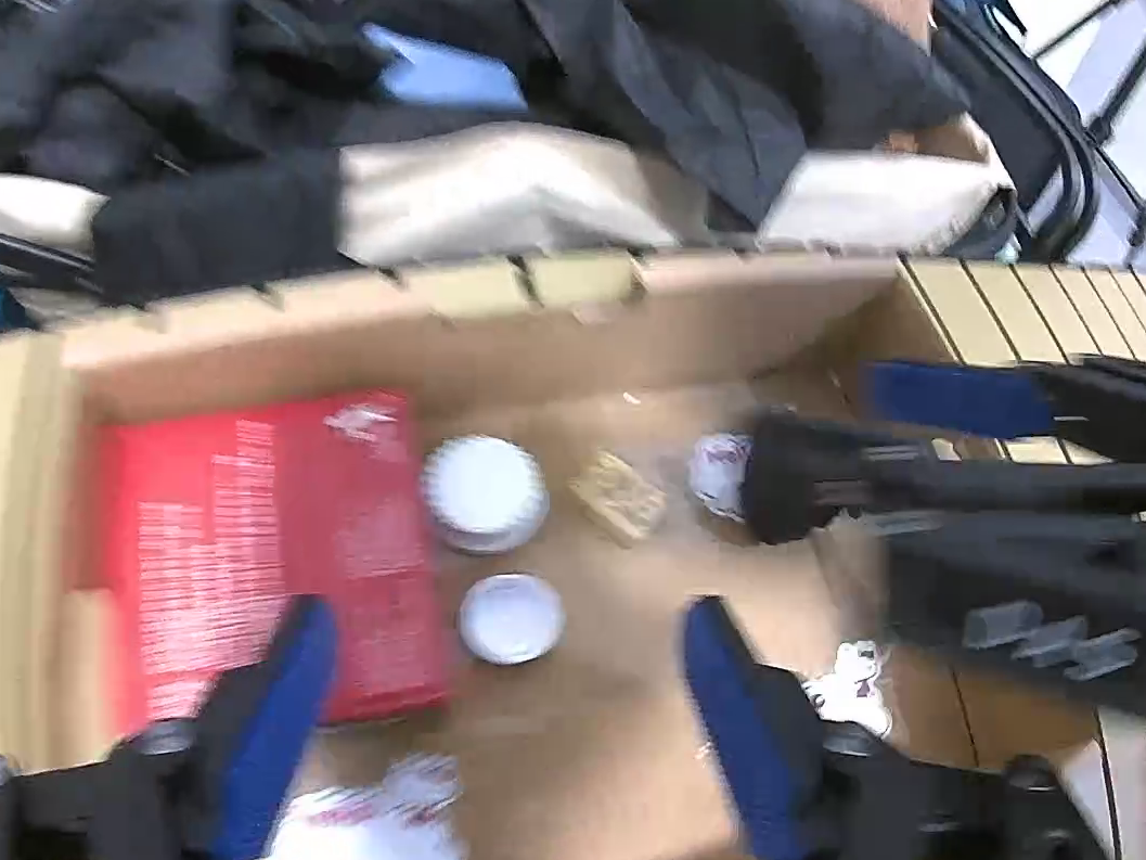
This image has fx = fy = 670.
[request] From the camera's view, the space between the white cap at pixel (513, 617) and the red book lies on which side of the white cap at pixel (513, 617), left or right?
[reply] Left.
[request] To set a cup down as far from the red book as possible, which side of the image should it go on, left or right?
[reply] Right.
